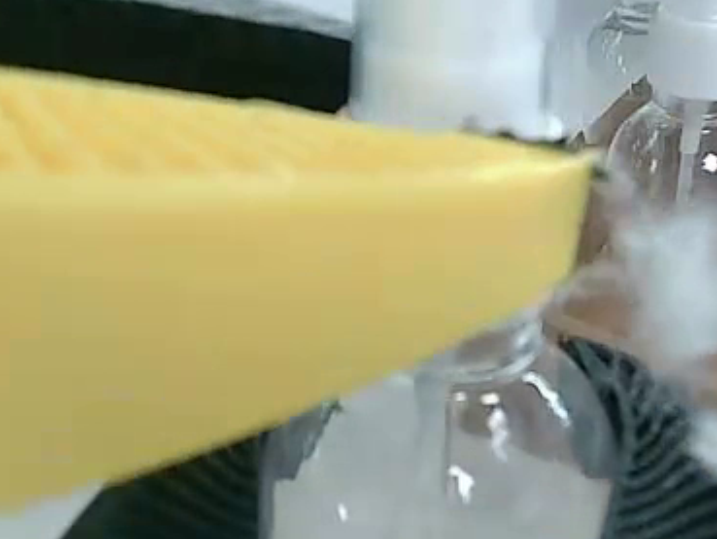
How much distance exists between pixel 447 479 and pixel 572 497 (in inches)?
0.58

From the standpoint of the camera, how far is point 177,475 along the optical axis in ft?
0.325

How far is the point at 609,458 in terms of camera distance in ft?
0.331

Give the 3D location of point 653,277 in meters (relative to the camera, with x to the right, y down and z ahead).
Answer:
(0.098, 0.003, 0.284)

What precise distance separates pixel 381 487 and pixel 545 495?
0.019 metres

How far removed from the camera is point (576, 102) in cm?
40.9

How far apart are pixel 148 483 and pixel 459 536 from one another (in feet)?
0.117

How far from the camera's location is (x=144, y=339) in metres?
0.057

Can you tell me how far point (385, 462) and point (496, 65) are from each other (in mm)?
54

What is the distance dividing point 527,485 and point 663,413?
0.018 meters

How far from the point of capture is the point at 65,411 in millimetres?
56

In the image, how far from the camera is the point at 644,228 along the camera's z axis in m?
0.286

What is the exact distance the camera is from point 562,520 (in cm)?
10.2

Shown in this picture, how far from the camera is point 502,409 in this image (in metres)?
0.103

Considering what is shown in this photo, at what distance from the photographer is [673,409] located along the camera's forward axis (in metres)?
0.103

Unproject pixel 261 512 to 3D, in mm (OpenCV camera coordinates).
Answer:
(-10, 26, 96)

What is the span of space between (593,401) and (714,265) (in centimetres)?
20.4

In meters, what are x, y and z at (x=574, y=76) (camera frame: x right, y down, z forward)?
(0.108, -0.097, 0.429)
